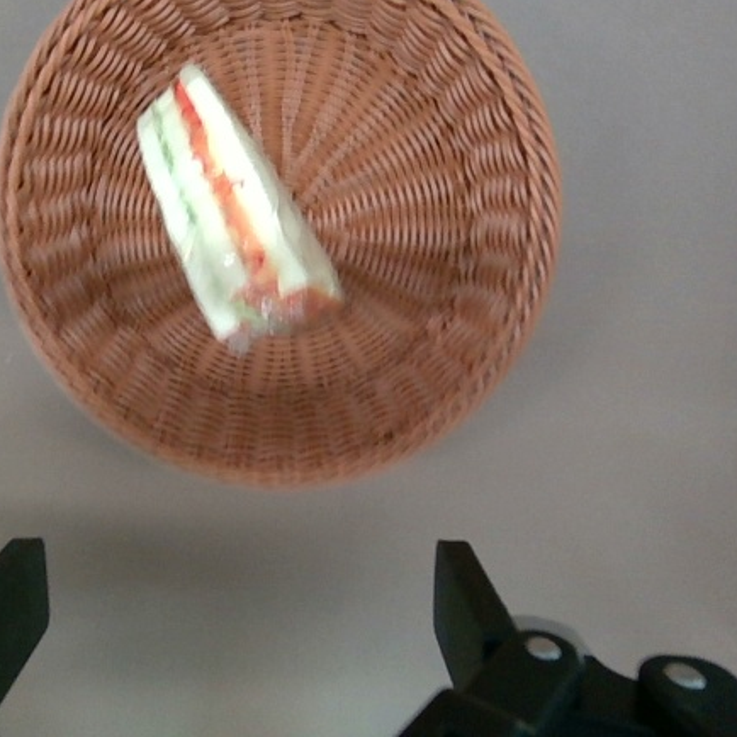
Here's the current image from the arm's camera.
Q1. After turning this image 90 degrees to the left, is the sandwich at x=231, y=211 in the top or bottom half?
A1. bottom

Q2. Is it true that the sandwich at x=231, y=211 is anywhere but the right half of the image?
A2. yes

